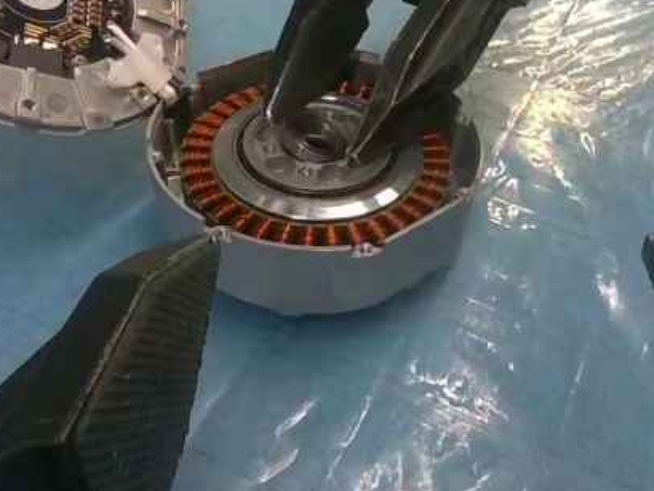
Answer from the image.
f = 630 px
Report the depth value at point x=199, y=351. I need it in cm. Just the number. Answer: 9.9
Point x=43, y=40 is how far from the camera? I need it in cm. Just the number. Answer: 16.7
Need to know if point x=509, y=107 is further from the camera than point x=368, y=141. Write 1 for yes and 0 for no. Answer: 1
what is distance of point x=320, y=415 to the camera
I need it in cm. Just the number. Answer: 15.7
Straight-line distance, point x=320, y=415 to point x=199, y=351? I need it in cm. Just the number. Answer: 6.6
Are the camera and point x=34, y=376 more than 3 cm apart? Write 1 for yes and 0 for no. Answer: 1
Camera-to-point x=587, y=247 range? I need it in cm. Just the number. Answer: 20.0
